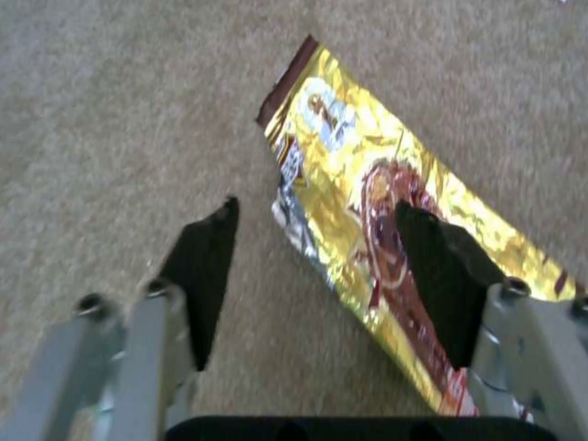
Q: So how far away from us is the spot at pixel (152, 323) in this picture? Answer in a sentence.
A: It's about 6.9 centimetres away.
Q: I need the actual distance from the spot at pixel (152, 323) to the spot at pixel (154, 369), not the on-screen one. Tell me briefly.
A: approx 1.1 centimetres
Q: What's the spatial distance between the spot at pixel (140, 354) and the spot at pixel (469, 362)? Tell me briefly.
A: Around 8.8 centimetres, point to point.
Q: Out of the spot at pixel (450, 29) and the spot at pixel (393, 385), which is closer in? Answer in a sentence.
A: The closer one is the spot at pixel (393, 385).
Q: camera to the spot at pixel (469, 362) distance pls
Tell me briefly.
A: About 8.8 centimetres.
